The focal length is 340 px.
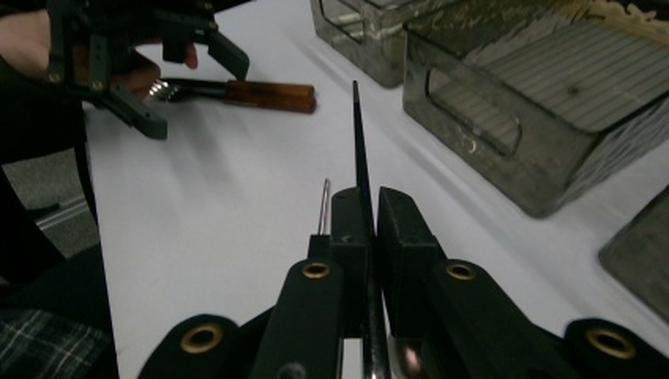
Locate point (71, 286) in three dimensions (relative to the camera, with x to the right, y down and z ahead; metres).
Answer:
(-0.240, 0.089, 0.311)

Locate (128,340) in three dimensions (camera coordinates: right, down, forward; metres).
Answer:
(-0.126, 0.093, 0.209)

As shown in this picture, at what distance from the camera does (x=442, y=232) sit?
22.5cm

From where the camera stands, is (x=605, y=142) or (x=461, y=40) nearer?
(x=605, y=142)

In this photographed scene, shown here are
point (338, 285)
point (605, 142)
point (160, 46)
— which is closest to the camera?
point (338, 285)

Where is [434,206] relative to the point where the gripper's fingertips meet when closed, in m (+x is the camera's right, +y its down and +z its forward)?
(0.061, 0.005, 0.127)

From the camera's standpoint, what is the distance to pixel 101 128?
13.72 inches

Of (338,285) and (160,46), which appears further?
(160,46)

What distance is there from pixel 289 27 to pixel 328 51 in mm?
86

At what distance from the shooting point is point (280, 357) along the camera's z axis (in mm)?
47

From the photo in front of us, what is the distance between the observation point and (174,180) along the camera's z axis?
0.29 m

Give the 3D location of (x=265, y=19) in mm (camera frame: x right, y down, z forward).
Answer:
(-91, -225, 453)

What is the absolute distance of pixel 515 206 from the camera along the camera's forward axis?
230mm

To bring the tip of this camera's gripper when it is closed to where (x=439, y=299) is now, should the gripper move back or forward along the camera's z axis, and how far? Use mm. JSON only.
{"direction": "back", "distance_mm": 50}

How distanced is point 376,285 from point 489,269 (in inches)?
5.86

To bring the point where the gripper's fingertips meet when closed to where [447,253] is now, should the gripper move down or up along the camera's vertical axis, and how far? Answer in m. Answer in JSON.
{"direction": "down", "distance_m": 0.034}

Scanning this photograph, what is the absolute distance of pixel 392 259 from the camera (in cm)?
7.7

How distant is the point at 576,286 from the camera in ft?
0.63

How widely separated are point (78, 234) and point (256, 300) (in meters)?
1.06

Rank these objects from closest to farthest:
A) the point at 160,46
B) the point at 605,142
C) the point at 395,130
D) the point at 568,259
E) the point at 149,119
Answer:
the point at 605,142, the point at 568,259, the point at 149,119, the point at 395,130, the point at 160,46

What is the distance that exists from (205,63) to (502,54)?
32.1 centimetres

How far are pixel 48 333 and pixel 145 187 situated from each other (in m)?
0.14

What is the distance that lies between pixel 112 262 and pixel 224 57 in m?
0.18

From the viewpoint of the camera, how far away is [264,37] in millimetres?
425

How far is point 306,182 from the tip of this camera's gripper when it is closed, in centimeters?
15.9

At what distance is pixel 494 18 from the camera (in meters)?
0.30
